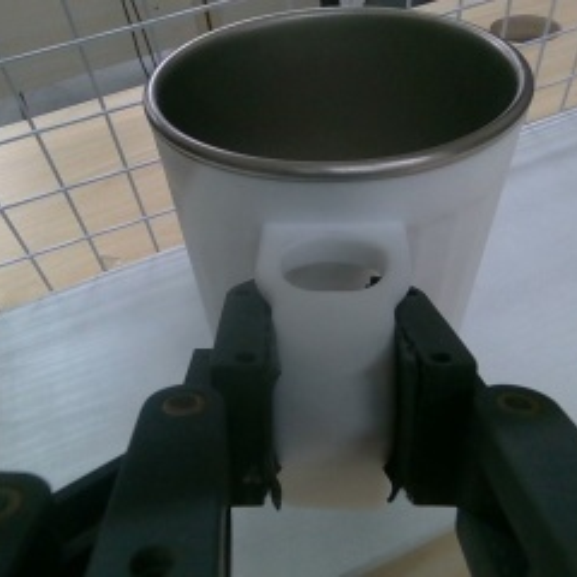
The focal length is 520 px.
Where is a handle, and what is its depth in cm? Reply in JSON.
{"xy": [330, 455], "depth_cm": 8.3}
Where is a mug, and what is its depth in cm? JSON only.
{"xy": [378, 203], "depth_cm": 9.3}
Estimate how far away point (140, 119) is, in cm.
35.2
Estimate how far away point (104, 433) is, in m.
0.18
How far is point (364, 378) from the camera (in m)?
0.08
